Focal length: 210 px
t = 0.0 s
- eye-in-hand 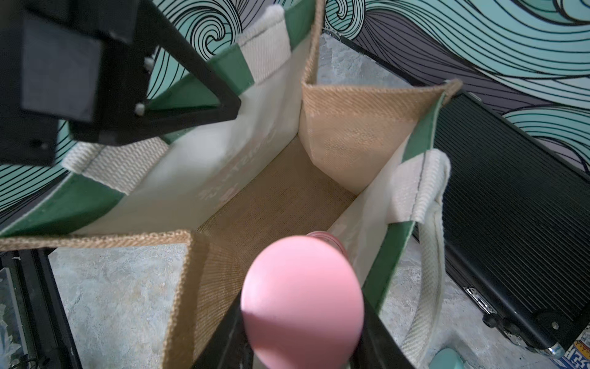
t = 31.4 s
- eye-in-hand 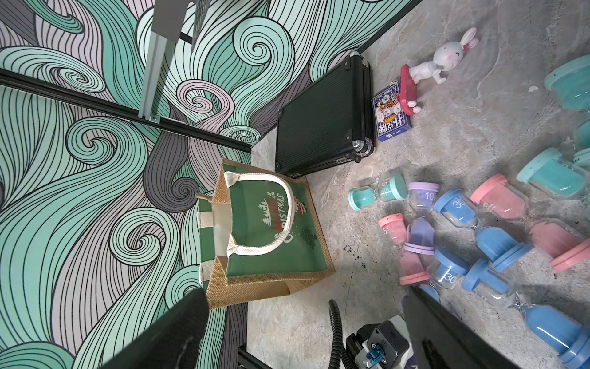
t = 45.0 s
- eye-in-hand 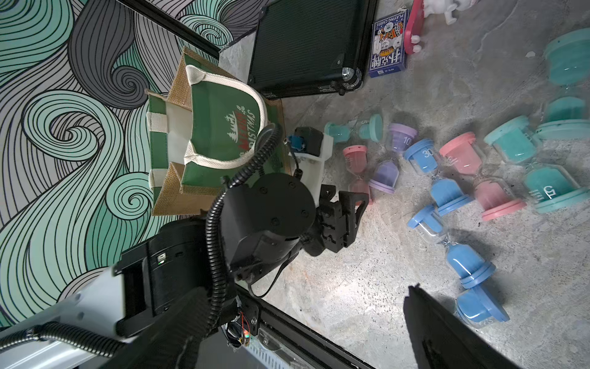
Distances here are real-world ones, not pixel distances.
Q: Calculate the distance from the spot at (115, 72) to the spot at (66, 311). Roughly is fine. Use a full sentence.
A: In the real scene, the spot at (115, 72) and the spot at (66, 311) are separated by 67 centimeters, point to point.
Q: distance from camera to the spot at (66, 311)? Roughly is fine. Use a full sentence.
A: From where the picture was taken, the spot at (66, 311) is about 17 centimeters away.
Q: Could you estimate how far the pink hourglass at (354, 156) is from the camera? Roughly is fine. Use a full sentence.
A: The camera sees the pink hourglass at (354, 156) at a depth of 37 centimeters.
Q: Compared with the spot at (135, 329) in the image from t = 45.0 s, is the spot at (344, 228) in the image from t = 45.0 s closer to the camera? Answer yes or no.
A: No
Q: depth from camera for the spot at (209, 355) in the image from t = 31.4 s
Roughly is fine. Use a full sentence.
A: The scene depth at the spot at (209, 355) in the image from t = 31.4 s is 69 centimeters.
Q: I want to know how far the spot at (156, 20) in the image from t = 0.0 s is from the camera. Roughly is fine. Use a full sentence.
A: The photo places the spot at (156, 20) in the image from t = 0.0 s at a depth of 9 centimeters.
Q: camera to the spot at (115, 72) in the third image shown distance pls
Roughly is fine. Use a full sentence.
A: The depth of the spot at (115, 72) in the third image shown is 59 centimeters.
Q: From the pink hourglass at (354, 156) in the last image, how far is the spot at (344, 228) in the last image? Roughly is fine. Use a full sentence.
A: The direct distance between the pink hourglass at (354, 156) in the last image and the spot at (344, 228) in the last image works out to 15 centimeters.
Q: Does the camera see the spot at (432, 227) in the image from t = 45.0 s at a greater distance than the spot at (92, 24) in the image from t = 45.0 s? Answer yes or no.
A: No
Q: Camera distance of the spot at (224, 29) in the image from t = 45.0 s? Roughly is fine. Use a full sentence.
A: The camera is separated from the spot at (224, 29) in the image from t = 45.0 s by 71 centimeters.
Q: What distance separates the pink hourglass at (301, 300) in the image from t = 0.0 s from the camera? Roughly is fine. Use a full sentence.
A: The depth of the pink hourglass at (301, 300) in the image from t = 0.0 s is 7 centimeters.
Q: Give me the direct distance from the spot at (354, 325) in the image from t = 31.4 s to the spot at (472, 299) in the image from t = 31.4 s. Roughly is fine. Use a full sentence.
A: In the real scene, the spot at (354, 325) in the image from t = 31.4 s and the spot at (472, 299) in the image from t = 31.4 s are separated by 21 centimeters, point to point.
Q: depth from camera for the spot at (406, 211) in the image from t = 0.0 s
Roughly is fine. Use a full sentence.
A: The camera sees the spot at (406, 211) in the image from t = 0.0 s at a depth of 12 centimeters.
